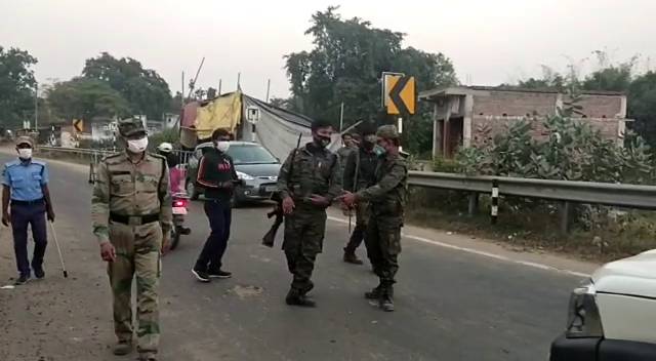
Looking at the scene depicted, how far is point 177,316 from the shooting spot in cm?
609

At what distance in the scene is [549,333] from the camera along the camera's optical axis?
554 cm

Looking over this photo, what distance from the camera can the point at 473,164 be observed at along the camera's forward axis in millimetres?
11453

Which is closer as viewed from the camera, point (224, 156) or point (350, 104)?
point (224, 156)

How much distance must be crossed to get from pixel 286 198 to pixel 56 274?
3.45 metres

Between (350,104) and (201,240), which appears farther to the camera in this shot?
(350,104)

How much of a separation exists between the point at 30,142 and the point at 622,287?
670 centimetres

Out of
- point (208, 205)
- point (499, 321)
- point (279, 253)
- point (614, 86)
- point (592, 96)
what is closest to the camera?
point (499, 321)

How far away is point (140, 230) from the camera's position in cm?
497

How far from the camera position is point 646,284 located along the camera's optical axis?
2.51 metres

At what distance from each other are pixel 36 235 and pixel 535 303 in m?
5.51

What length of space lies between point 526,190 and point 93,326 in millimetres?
6935

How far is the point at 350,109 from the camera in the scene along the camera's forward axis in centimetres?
4622

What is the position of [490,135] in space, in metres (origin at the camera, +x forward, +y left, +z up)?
(12.23, -3.01, 0.83)

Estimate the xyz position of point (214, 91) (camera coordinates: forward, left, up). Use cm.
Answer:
(4397, 755, 591)

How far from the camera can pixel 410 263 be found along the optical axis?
28.1 feet

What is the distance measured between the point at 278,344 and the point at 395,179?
2.00 m

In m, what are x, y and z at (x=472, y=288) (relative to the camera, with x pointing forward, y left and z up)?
(7.12, -1.56, -1.17)

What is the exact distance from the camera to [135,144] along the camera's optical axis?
4.96 m

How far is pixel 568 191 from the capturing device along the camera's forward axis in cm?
958

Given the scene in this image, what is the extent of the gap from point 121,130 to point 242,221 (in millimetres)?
7818

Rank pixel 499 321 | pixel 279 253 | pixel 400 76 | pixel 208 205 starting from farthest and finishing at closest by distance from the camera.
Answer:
pixel 400 76 > pixel 279 253 > pixel 208 205 > pixel 499 321
